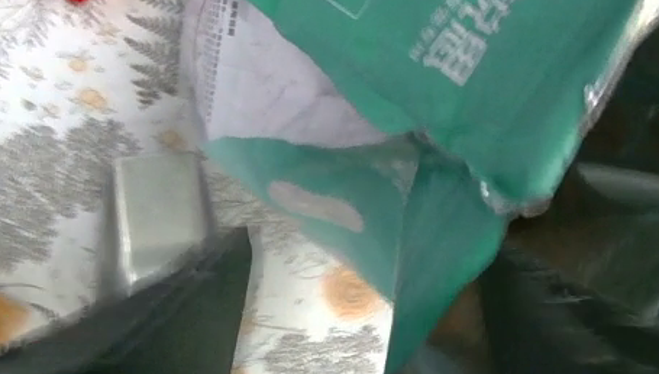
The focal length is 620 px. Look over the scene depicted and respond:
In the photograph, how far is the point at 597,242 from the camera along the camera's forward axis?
16.2 centimetres

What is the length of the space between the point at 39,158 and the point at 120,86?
2.78 inches

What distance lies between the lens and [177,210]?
0.420 meters

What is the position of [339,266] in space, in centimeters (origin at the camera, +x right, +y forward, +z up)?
(0.8, 43.9, -5.5)

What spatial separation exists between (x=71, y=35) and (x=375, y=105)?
35.7 centimetres

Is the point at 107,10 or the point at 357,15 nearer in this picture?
the point at 357,15

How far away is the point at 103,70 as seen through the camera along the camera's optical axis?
0.436 m

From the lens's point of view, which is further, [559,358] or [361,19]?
[361,19]

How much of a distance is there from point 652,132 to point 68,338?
0.148 metres

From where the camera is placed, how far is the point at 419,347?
11.9 cm

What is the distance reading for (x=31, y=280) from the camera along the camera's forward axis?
1.305ft

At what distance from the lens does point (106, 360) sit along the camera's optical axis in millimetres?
74

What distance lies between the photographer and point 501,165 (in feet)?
0.345

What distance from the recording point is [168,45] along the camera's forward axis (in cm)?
44.9

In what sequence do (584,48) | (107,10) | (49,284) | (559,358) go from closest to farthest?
(559,358) < (584,48) < (49,284) < (107,10)

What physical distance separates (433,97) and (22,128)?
0.364 metres

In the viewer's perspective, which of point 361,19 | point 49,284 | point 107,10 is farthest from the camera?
point 107,10

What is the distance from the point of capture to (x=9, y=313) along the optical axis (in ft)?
1.264

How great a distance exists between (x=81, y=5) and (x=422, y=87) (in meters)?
0.381

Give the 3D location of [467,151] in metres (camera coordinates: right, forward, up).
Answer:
(0.025, 0.112, 0.007)

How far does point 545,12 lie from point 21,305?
1.232ft

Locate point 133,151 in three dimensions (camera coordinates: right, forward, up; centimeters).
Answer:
(-13.1, 42.8, 2.4)

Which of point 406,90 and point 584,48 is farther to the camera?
point 406,90
